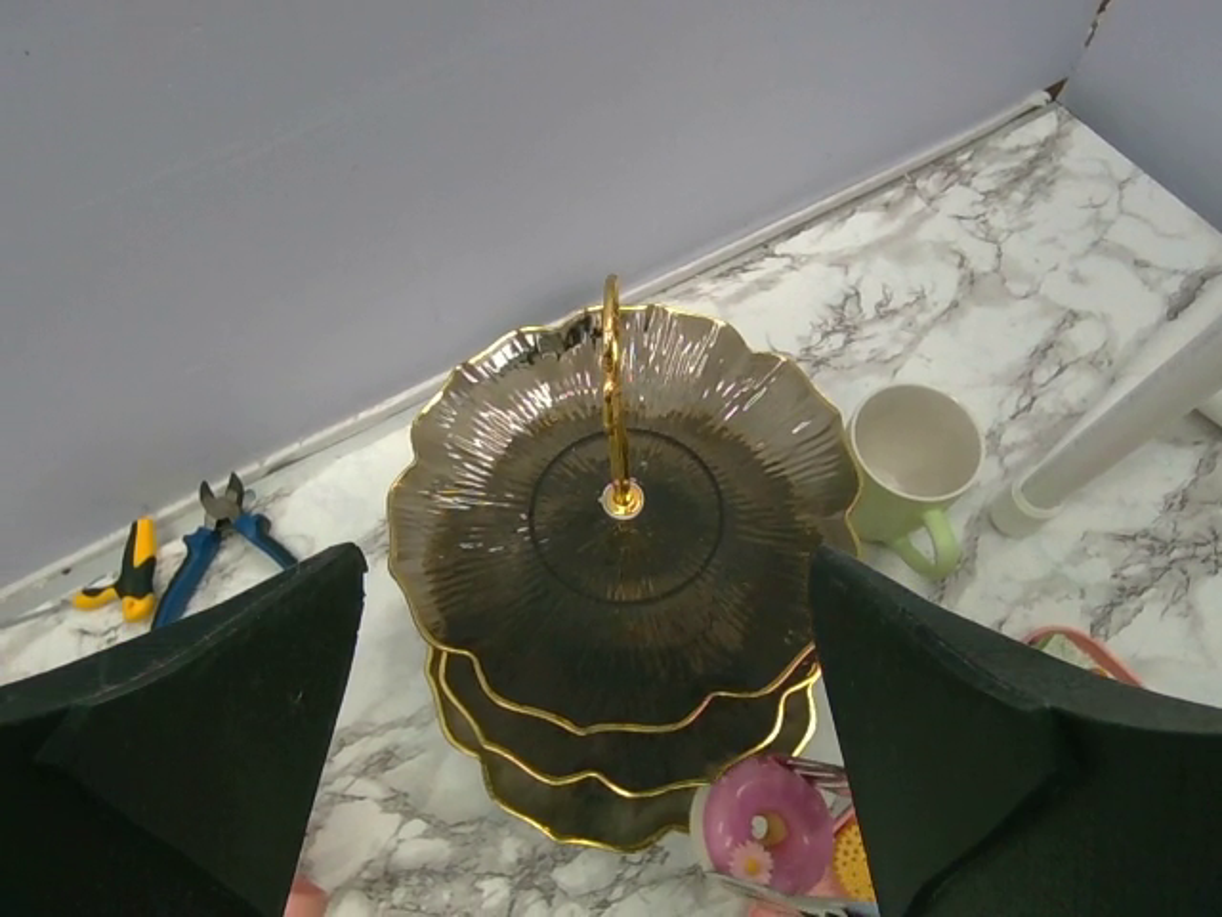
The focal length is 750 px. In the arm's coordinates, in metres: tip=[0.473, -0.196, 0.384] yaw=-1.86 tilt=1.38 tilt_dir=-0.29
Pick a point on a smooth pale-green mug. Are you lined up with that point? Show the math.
Smooth pale-green mug: pixel (913, 440)
Where the gripper would land if lowered vertically: (599, 685)
Gap right in the picture ≈ 0.200 m
Gap up in the picture ≈ 0.200 m
Picture right, in the arm's axes = (cos(yaw), sin(yaw)) = (cos(-1.86), sin(-1.86)) = (-0.285, -0.958)
Picture up, in the arm's axes = (-sin(yaw), cos(yaw)) = (0.958, -0.285)
Move = gap right · picture right + gap up · picture up = 0.200 · (-0.285, -0.958) + 0.200 · (0.958, -0.285) = (0.135, -0.249) m
New position = tip + move = (0.473, -0.196) + (0.135, -0.249) = (0.608, -0.445) m
Distance to move = √(0.135² + (-0.249)²) = 0.283 m
Lined up (within 0.02 m)? 0.283 ≥ 0.02, so no
